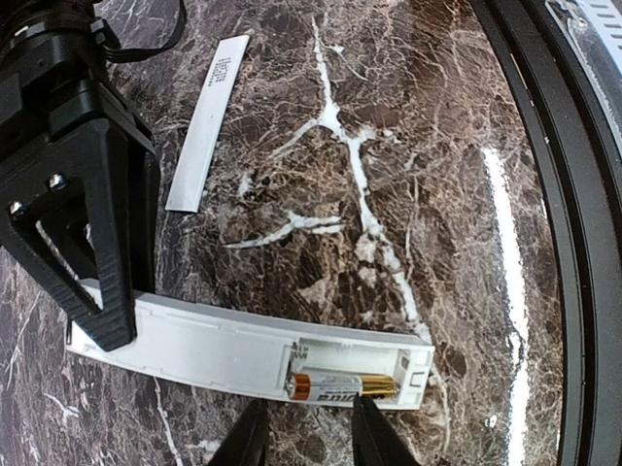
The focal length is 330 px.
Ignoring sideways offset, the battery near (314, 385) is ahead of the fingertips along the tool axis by 0.7 inches.
